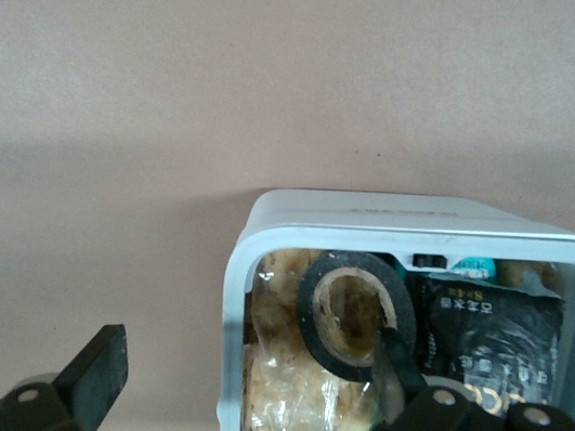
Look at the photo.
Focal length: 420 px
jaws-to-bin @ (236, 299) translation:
Left 0.4 cm / up 2.6 cm / back 1.1 cm.
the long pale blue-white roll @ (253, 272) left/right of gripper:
Not in frame.
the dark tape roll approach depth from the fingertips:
1.0 cm.
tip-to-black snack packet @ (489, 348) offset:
Right 9.3 cm / up 0.3 cm / back 0.3 cm.
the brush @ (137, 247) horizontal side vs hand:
No brush in this image.
